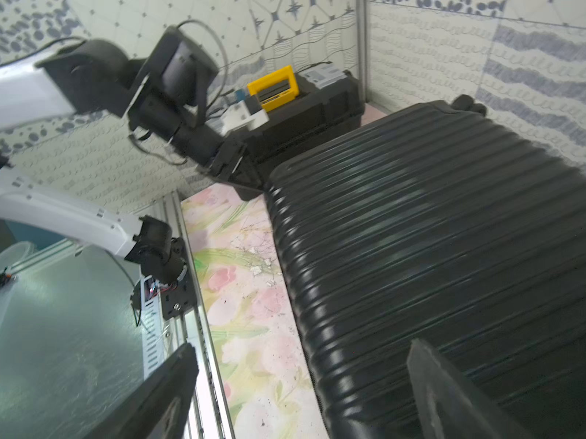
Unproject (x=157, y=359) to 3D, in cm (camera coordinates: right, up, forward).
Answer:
(-25.8, -24.9, 47.8)

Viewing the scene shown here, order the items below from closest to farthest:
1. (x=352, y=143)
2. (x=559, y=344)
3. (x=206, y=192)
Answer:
(x=559, y=344) < (x=352, y=143) < (x=206, y=192)

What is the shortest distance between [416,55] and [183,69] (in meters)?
0.64

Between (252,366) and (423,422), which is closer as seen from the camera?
(423,422)

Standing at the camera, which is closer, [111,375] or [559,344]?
[559,344]

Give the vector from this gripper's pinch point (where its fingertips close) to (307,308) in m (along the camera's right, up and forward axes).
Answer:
(0.011, -0.034, 0.153)

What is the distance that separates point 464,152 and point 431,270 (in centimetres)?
17.4

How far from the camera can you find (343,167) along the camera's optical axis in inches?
13.83

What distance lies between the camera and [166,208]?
756mm

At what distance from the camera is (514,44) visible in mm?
453

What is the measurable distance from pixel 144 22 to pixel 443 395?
0.75 m

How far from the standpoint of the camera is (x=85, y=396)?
46.9cm

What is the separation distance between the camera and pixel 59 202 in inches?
15.77

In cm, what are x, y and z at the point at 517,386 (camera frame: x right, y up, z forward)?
(16.3, -11.3, 17.5)

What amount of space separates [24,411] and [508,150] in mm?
895

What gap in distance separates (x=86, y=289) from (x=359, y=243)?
0.70 m

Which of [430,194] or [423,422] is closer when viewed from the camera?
[423,422]

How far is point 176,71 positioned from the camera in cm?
29.2

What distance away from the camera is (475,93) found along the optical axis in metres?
0.55

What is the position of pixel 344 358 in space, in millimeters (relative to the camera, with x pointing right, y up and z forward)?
(44, -110, 209)

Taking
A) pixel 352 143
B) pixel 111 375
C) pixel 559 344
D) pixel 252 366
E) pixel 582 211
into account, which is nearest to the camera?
pixel 559 344

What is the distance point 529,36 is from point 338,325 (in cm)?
58.9

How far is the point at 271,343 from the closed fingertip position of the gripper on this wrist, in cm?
39.0

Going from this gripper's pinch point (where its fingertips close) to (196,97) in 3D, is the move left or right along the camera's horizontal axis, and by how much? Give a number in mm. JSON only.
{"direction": "left", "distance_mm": 125}

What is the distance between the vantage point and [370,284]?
24.0 cm

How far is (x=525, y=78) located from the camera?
45.9cm

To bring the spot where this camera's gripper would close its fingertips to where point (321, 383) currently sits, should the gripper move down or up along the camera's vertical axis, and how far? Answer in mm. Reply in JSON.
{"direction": "down", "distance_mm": 82}
